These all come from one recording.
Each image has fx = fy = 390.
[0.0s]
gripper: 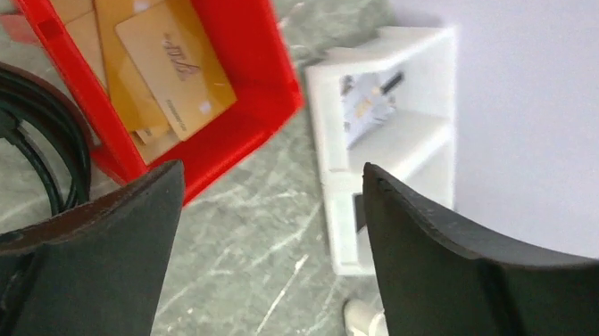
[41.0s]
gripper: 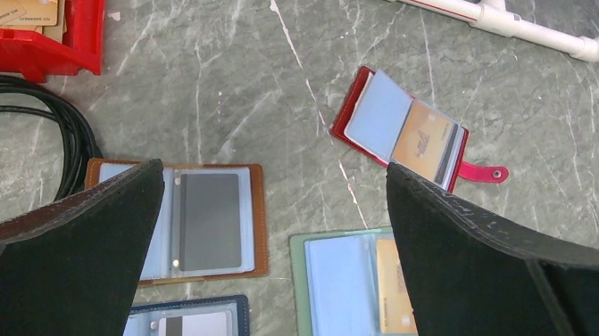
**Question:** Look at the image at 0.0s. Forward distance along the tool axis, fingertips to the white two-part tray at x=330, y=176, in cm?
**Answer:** 11.8

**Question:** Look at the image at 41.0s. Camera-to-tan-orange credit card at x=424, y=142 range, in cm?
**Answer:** 44.3

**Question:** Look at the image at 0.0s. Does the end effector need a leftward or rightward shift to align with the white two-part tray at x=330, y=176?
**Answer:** right

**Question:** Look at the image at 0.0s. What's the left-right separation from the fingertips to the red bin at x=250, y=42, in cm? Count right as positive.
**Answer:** -1.9

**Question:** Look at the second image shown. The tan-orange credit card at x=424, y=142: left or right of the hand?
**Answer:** right

